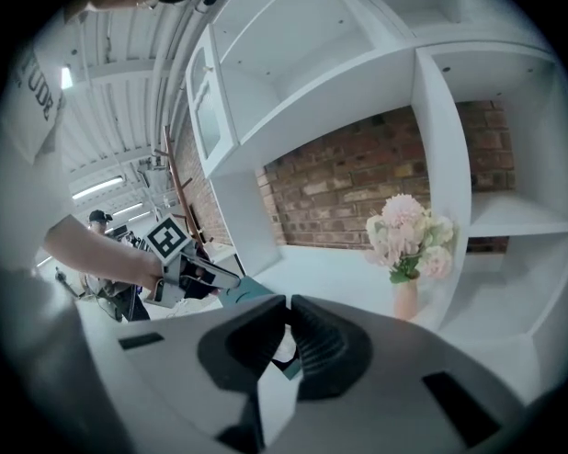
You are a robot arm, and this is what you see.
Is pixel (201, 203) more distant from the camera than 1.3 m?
yes

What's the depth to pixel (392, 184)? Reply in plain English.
Maybe 0.377 m.

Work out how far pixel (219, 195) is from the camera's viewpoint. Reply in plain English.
It's about 0.570 m away.

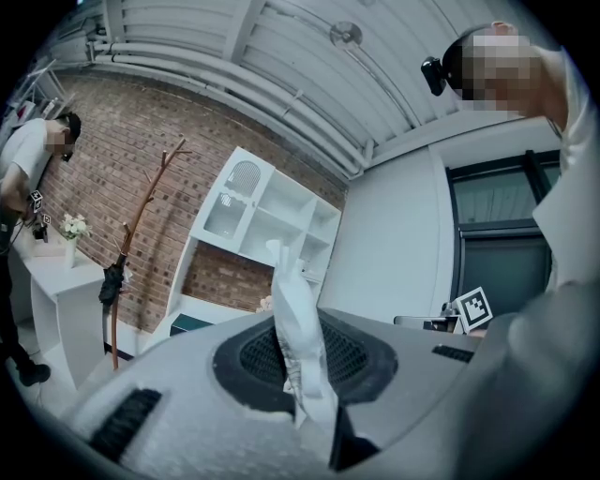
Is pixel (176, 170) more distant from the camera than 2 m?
no

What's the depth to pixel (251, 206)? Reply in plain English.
Maybe 0.850 m.

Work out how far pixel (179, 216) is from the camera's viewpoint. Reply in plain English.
It's about 0.873 m away.

